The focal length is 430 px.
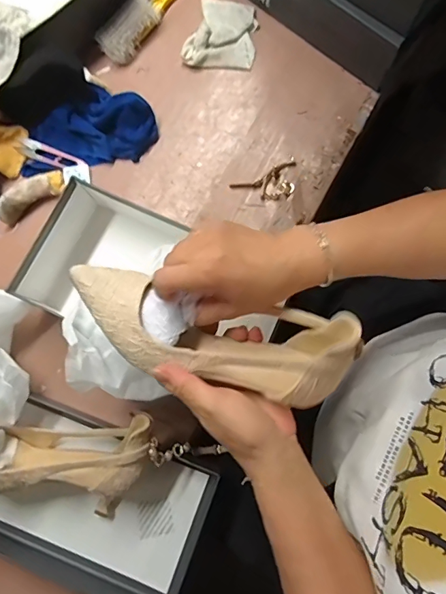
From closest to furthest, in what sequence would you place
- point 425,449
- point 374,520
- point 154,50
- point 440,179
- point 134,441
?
1. point 425,449
2. point 374,520
3. point 134,441
4. point 154,50
5. point 440,179

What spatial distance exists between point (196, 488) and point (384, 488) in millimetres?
266

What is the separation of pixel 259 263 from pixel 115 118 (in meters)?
0.371

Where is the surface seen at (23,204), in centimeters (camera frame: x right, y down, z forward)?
(-26.5, -12.5, 58.6)

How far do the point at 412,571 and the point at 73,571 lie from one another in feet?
1.356

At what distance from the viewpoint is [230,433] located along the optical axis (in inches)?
13.31

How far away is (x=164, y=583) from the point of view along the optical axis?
51.6 centimetres

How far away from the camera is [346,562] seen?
338mm

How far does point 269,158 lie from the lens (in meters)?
0.603

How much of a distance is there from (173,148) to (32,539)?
1.725 feet

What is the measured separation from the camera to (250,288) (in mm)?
351

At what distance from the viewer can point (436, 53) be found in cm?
90.0

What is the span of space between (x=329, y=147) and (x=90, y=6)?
0.404m

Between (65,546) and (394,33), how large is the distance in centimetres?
73.4

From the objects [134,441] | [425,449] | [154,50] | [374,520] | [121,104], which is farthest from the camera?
[154,50]

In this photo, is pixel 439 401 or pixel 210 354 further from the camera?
pixel 210 354

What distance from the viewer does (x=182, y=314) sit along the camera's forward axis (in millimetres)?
379

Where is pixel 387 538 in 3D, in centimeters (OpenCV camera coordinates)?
(11.0, 16.0, 29.1)

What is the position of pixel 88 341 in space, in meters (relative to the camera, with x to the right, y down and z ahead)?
(-0.136, 0.045, 0.453)

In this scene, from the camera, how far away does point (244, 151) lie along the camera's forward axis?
60.2 cm

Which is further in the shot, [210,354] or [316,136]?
[316,136]

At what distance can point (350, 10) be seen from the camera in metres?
0.523

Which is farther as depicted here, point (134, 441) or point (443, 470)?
point (134, 441)
